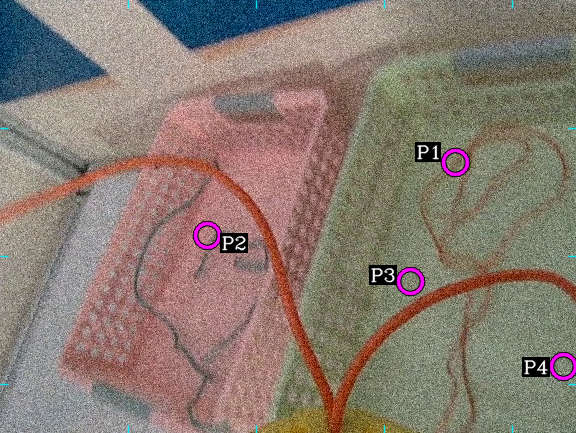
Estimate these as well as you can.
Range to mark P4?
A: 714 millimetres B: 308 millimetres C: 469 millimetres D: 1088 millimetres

B

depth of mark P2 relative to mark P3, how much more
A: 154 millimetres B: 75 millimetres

A

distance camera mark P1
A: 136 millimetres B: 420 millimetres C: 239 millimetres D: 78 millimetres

B

